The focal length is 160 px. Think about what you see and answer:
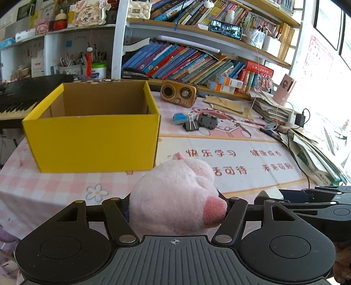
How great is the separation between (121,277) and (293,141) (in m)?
0.616

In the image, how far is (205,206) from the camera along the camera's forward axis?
0.312 ft

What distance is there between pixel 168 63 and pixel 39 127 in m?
0.678

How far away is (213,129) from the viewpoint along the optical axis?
0.502m

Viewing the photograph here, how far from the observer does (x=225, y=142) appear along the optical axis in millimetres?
454

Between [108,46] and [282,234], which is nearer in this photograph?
[282,234]

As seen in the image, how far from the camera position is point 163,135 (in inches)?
16.60

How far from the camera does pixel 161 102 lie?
23.92 inches

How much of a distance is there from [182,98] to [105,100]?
29.5 centimetres

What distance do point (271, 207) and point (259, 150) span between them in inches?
16.84

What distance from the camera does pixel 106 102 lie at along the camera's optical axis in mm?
402

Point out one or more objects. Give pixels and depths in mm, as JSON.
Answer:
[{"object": "pink plush toy", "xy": [173, 195], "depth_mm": 100}]

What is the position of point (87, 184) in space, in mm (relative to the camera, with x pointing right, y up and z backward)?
(-157, -58, -254)

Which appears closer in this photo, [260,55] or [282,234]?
[282,234]

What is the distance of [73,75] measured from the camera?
2.232 ft

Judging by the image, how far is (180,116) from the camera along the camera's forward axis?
1.550ft

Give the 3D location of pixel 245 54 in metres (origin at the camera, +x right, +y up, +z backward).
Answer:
(0.462, 0.649, -0.877)

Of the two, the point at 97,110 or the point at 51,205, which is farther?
the point at 97,110
